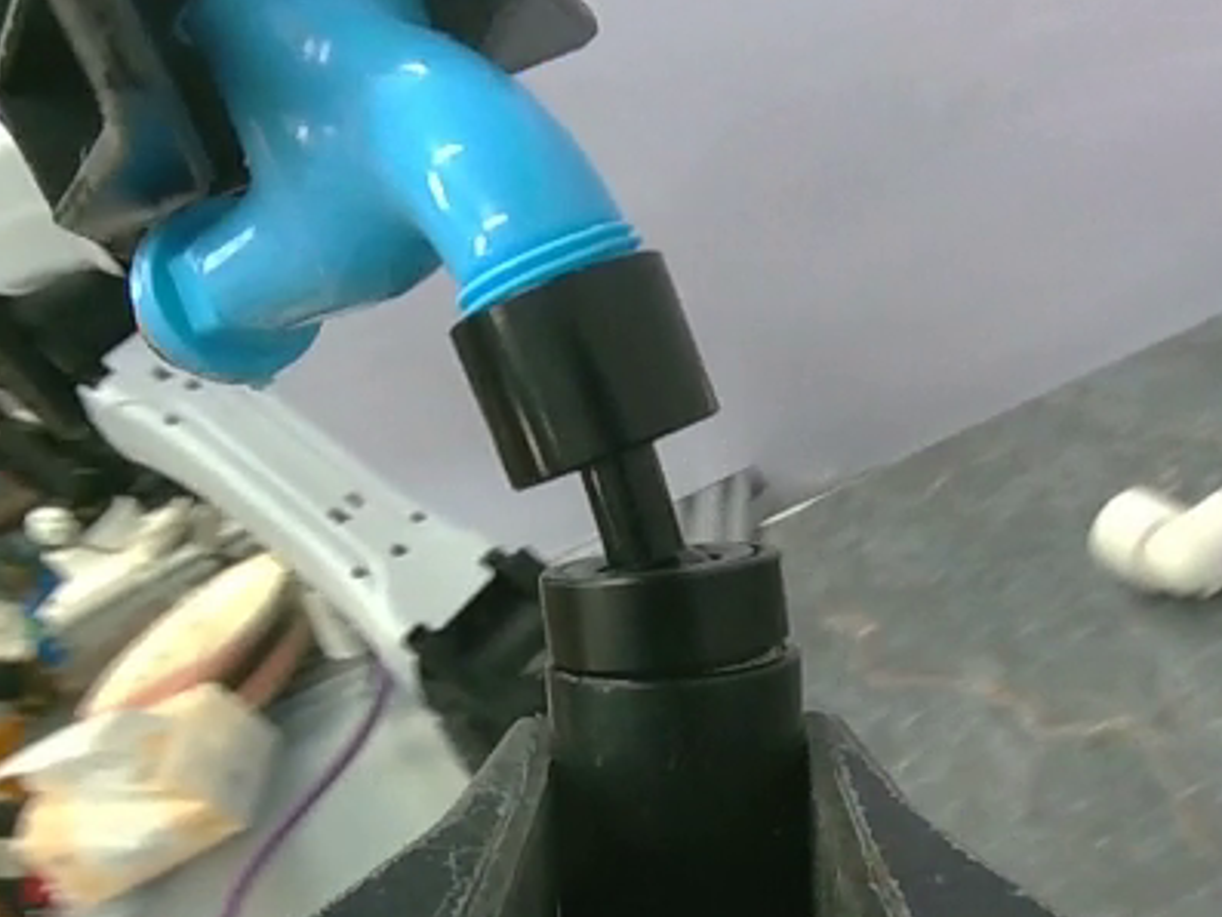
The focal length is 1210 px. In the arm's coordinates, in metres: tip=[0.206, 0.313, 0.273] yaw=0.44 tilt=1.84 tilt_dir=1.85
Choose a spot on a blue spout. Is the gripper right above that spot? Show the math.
Blue spout: at (401, 155)
Going straight down, the gripper lands: below the image
Offset right in the image: about 0.011 m
Offset up in the image: about -0.001 m
Image right, in the arm's axes = (cos(yaw), sin(yaw)) = (cos(0.44), sin(0.44)) = (0.905, 0.426)
Image up, in the arm's axes = (-sin(yaw), cos(yaw)) = (-0.426, 0.905)
Move = offset right * image right + offset up * image up = 0.011 * (0.905, 0.426) + (-0.001) * (-0.426, 0.905) = (0.010, 0.004) m
New position = tip + move = (0.206, 0.313) + (0.010, 0.004) = (0.216, 0.317) m
Length of the move = sqrt(0.010^2 + 0.004^2) = 0.011 m
Lined up (within 0.02 m)? 0.011 < 0.02, so yes
